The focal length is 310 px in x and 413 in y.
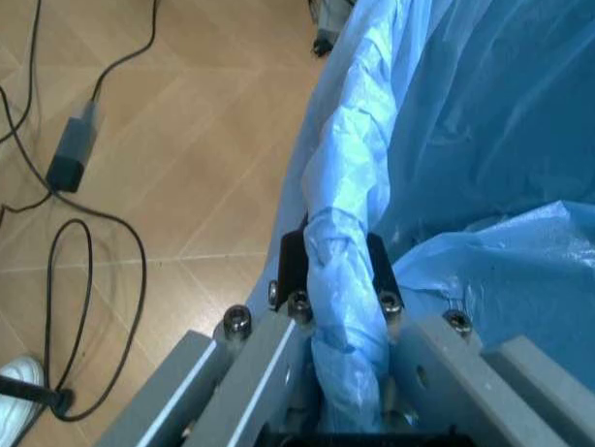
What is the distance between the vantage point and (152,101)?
2.577 ft

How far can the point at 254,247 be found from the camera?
698mm

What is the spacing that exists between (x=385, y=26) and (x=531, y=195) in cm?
14.8

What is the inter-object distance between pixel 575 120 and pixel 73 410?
74.6 centimetres

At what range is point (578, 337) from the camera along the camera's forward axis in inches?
7.68

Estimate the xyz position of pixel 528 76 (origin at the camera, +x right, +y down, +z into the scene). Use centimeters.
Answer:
(13.2, -6.3, 17.6)

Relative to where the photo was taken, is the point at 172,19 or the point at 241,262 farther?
the point at 172,19

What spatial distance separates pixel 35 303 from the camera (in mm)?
617

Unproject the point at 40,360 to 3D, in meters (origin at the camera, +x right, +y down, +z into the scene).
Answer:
(-0.480, 0.191, 0.587)

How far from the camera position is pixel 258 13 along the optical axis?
911mm

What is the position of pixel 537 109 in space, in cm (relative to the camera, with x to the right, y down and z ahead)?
(14.1, -5.0, 18.1)

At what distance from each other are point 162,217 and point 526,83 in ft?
2.219

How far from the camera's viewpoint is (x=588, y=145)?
0.178m

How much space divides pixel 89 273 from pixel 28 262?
0.461 ft

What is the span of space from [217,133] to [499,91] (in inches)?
26.76

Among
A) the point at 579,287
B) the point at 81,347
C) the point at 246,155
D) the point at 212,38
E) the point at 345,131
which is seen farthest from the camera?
the point at 212,38

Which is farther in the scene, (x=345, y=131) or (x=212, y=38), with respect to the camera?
(x=212, y=38)

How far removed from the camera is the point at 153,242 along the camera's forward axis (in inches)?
26.70

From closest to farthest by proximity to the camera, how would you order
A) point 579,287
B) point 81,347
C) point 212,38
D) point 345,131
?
point 345,131 < point 579,287 < point 81,347 < point 212,38

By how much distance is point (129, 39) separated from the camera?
2.743 feet

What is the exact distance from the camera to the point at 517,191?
204mm

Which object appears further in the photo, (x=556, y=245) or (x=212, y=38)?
(x=212, y=38)

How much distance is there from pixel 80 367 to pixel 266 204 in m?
0.436
